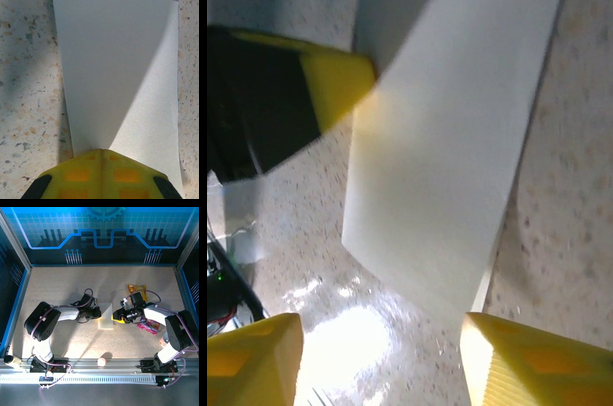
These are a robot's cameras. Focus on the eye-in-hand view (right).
The sheet at pixel (443, 169) - right of the hand or not? (Y/N) Answer: Y
remaining gripper advance to the sheet at pixel (443, 169)? Answer: 0.065 m
Looking at the wrist camera feed, what's the up/down separation between the sheet at pixel (443, 169) and the gripper's pointing line? Answer: Up by 0.024 m
